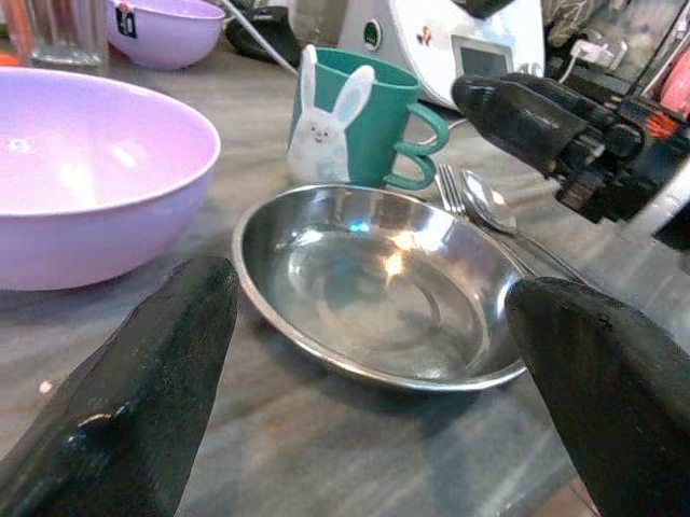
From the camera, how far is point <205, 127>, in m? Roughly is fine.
0.23 meters
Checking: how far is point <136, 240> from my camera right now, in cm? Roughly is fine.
17 centimeters
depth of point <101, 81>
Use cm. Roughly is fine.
24 centimeters
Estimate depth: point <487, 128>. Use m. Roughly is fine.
0.22 meters
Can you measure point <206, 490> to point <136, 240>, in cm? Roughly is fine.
9 centimeters
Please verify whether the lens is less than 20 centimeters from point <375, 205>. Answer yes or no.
no
